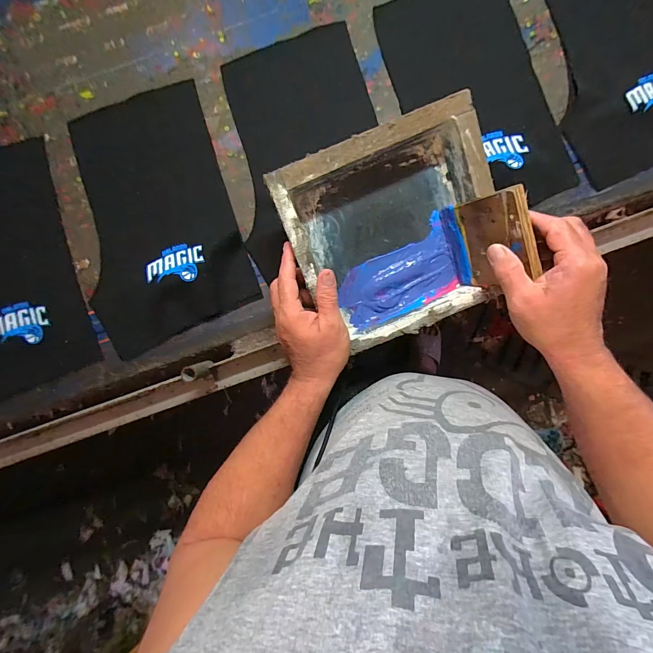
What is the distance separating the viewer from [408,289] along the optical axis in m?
0.445

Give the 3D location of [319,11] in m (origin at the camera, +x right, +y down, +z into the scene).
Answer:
(-0.010, -0.470, 0.491)

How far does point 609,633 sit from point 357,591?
0.135 m

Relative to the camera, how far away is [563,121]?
18.85 inches

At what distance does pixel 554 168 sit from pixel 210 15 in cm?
55.3

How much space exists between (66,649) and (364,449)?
4.899ft

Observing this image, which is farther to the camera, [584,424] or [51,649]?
[51,649]

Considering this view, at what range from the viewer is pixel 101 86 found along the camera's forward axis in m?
0.487

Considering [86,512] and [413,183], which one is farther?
[86,512]

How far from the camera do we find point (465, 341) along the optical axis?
1.377m

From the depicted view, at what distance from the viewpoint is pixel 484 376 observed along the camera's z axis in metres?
1.328

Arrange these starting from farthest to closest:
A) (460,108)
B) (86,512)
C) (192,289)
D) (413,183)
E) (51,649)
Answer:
(86,512)
(51,649)
(192,289)
(413,183)
(460,108)

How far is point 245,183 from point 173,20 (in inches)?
10.78

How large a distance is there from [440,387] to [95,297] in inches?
19.43

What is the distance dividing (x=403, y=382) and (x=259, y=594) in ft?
0.883

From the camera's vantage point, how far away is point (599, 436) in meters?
0.312

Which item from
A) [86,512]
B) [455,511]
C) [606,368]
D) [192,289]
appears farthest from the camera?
[86,512]

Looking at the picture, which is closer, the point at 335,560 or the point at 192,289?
the point at 335,560

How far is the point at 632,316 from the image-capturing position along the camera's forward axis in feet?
4.415

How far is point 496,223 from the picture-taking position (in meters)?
0.349

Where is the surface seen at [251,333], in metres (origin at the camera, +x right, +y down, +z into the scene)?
(-0.111, 0.011, 0.487)

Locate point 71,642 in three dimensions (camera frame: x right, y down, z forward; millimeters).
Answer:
(-849, 1052, 1098)

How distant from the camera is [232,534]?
35.2 cm
